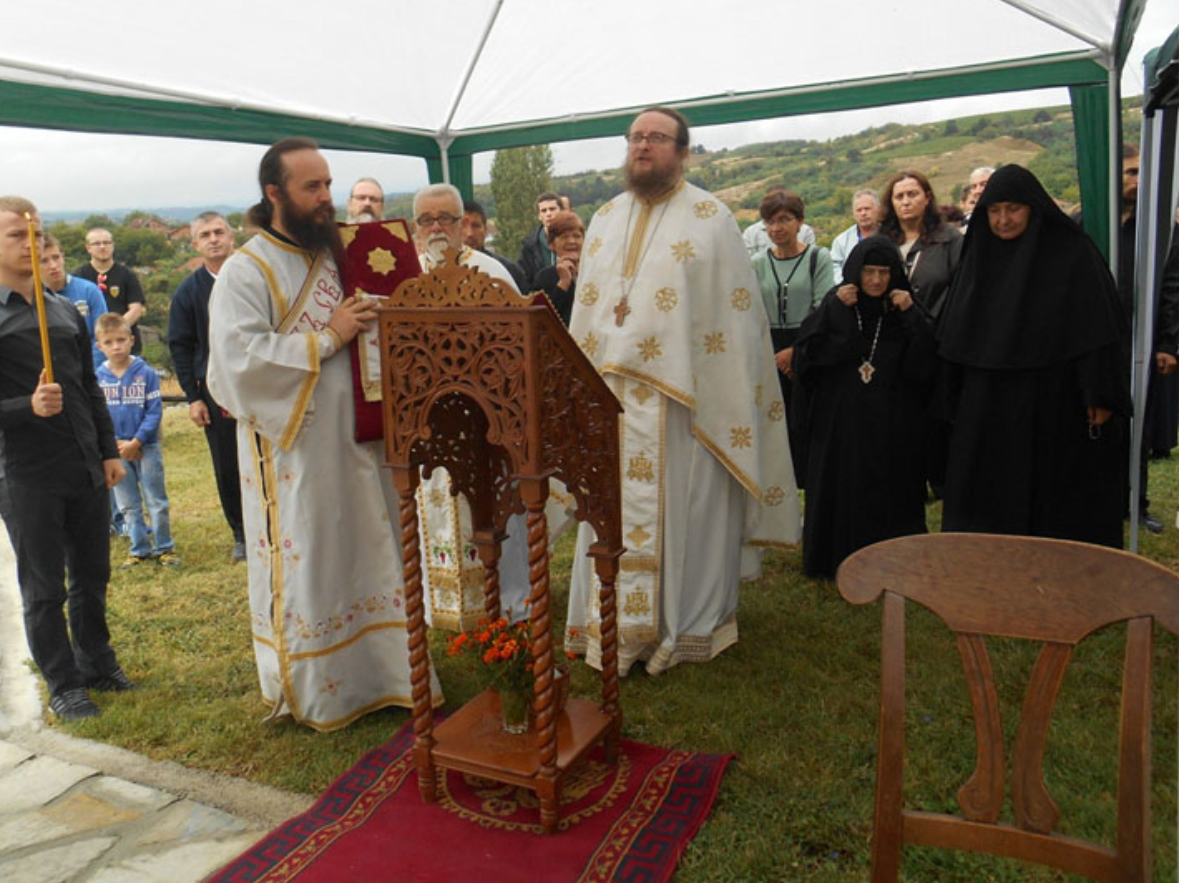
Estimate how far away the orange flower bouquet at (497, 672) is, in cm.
279.9
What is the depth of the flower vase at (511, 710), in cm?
282.8
